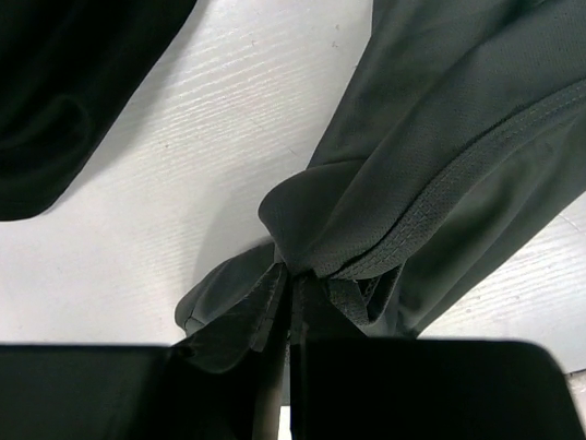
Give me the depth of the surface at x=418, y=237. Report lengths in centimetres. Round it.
14cm
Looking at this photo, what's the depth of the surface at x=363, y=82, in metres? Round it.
0.20m
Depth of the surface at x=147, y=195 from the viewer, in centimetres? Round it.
24cm
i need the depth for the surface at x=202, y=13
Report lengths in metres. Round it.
0.20m
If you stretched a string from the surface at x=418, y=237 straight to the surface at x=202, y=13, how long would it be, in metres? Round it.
0.14m
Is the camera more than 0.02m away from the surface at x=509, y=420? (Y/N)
Y
